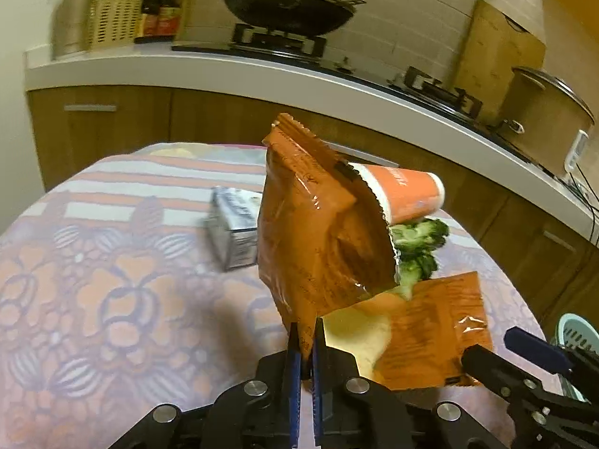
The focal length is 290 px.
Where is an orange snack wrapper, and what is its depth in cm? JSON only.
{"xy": [322, 233], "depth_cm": 10.1}
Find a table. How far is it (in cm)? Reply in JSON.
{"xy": [71, 323], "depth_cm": 13.6}
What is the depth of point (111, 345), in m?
0.139
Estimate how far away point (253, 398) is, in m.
0.073
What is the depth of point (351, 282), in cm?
11.1
